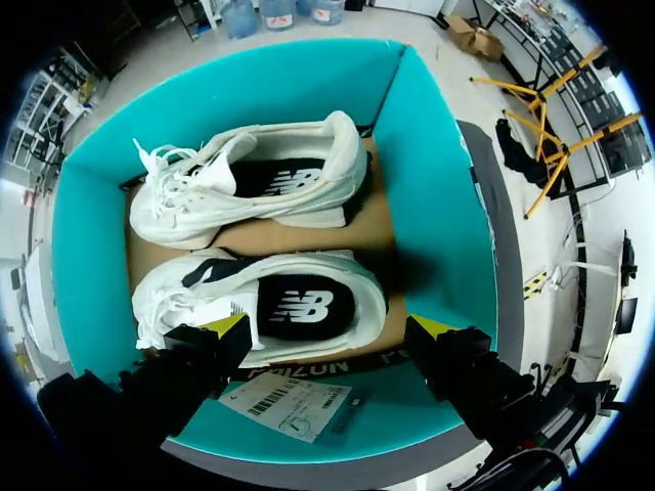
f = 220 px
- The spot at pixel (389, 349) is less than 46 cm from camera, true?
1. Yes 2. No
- 1.
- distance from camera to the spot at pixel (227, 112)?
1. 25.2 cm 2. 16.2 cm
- 2.
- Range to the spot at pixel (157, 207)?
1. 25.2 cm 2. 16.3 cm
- 2.
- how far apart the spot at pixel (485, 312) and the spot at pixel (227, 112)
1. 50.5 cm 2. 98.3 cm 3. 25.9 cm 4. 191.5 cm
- 3.
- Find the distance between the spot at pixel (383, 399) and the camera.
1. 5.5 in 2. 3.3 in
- 1.
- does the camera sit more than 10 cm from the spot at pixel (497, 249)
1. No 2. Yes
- 2.
